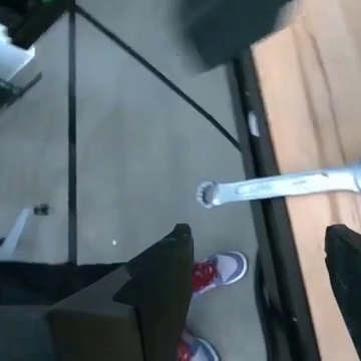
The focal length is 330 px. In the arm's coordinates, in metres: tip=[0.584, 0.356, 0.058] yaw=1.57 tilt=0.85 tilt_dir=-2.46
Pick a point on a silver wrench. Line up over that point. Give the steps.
Silver wrench: at (305, 184)
Where the gripper would land: (321, 246)
Offset right in the image ≈ -0.005 m
Offset up in the image ≈ 0.030 m
Image right, in the arm's axes = (cos(yaw), sin(yaw)) = (cos(1.57), sin(1.57)) = (0.001, 1.000)
Image up, in the arm's axes = (-sin(yaw), cos(yaw)) = (-1.000, 0.001)
Move = offset right * image right + offset up * image up = -0.005 * (0.001, 1.000) + 0.030 * (-1.000, 0.001) = (-0.030, -0.005) m
Target = tip + move = (0.584, 0.356) + (-0.030, -0.005) = (0.554, 0.351) m
Length of the move = sqrt((-0.030)^2 + (-0.005)^2) = 0.030 m
Lined up before the move (within 0.02 m)? 0.030 >= 0.02, so no
